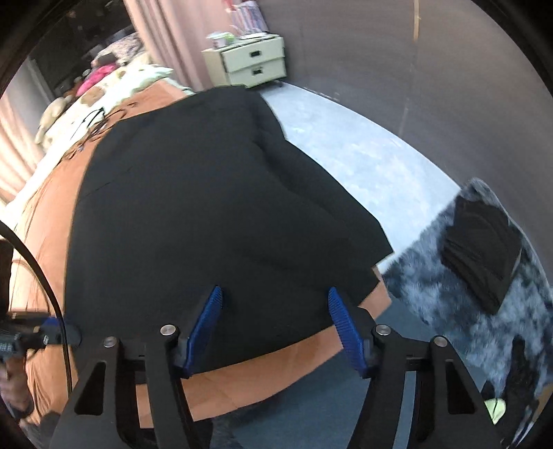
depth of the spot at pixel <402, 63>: 66.9 cm.
